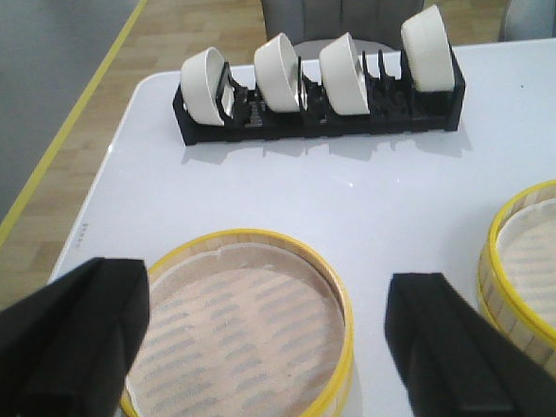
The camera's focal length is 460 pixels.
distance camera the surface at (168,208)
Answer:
61.8 cm
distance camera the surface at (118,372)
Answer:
8.8 cm
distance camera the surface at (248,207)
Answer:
60.6 cm
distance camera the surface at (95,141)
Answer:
207.4 cm
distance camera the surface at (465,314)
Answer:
9.3 cm
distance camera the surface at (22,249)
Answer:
167.9 cm
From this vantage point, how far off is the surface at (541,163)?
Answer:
59.9 cm
